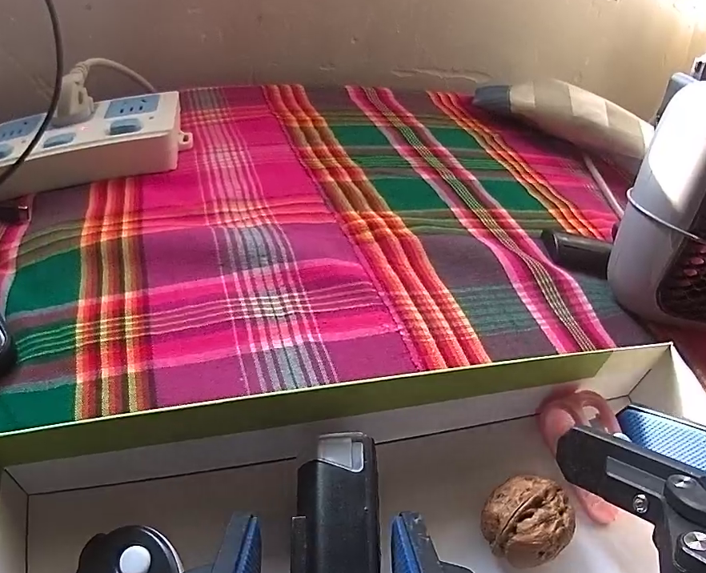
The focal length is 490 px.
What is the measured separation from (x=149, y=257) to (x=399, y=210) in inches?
5.16

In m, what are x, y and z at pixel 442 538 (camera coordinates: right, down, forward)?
(0.028, 0.074, 0.132)

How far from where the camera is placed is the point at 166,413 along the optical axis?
0.373 feet

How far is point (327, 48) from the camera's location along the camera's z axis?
0.413m

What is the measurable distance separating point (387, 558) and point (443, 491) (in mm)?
30

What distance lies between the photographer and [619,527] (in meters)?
0.142

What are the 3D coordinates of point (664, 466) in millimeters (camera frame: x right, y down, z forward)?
(85, 43, 107)

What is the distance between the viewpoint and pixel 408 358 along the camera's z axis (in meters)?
0.186

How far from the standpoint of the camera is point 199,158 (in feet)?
0.935

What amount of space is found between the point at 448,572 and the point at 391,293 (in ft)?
0.449

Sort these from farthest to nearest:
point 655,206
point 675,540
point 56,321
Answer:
point 655,206
point 56,321
point 675,540

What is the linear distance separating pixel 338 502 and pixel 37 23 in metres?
0.424

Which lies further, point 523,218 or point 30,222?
point 523,218

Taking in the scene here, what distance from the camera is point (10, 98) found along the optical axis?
33.2 cm

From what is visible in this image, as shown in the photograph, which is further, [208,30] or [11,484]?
[208,30]

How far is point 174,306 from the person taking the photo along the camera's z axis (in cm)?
18.7

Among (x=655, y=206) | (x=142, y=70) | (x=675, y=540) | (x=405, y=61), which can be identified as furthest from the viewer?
(x=405, y=61)

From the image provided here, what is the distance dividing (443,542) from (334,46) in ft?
1.347

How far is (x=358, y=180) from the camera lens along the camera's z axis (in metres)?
0.284

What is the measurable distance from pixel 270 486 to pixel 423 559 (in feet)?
0.208

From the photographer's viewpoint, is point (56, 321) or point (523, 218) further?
point (523, 218)

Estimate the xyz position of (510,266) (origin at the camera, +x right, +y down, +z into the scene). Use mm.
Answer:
(78, -12, 238)

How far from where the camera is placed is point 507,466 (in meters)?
0.154
